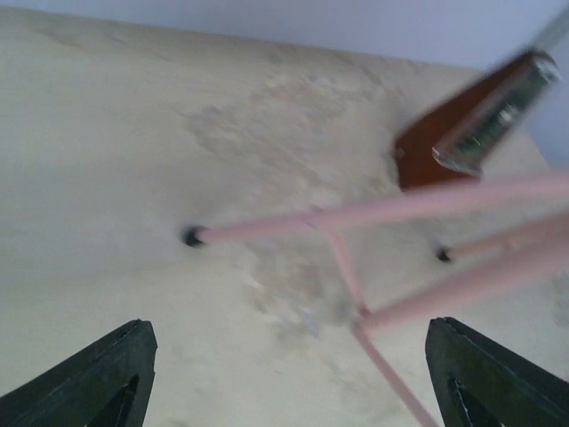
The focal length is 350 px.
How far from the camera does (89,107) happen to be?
37.7 cm

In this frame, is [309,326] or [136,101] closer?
[309,326]

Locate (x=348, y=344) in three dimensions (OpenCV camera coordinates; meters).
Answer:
(0.062, 0.130, 0.346)

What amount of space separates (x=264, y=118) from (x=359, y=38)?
26.7 cm

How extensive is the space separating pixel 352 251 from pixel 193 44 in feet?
1.161

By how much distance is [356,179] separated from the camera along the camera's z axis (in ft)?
1.509

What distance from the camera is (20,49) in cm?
38.2

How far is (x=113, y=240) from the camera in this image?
1.042 feet

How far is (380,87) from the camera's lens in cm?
58.1

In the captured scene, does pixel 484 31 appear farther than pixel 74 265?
Yes

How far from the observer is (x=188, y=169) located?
1.250ft

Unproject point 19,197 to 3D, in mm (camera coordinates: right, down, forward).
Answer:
(-239, -15, 308)

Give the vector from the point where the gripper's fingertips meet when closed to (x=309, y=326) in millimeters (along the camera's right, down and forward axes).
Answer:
(22, 77, 246)

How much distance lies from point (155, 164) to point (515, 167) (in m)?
0.591

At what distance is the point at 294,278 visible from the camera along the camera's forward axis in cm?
36.1

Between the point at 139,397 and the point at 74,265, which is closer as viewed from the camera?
the point at 139,397

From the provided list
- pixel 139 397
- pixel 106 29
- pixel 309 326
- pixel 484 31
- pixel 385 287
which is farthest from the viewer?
pixel 484 31

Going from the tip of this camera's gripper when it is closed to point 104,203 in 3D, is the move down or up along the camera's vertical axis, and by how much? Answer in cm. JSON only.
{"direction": "up", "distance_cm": 4.5}

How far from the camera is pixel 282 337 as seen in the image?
0.327m

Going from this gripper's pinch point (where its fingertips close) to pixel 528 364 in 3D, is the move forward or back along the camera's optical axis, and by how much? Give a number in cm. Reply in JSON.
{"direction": "back", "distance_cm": 3.1}

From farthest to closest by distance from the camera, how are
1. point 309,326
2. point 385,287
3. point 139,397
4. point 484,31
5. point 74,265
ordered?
point 484,31, point 385,287, point 309,326, point 74,265, point 139,397

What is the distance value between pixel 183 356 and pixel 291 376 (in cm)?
9.8

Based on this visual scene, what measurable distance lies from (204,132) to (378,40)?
1.249 feet

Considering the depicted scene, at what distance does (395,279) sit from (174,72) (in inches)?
14.76

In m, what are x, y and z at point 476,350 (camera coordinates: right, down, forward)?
(0.039, 0.028, 0.070)

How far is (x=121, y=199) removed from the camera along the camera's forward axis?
13.33 inches

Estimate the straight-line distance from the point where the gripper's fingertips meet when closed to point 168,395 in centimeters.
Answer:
23.1
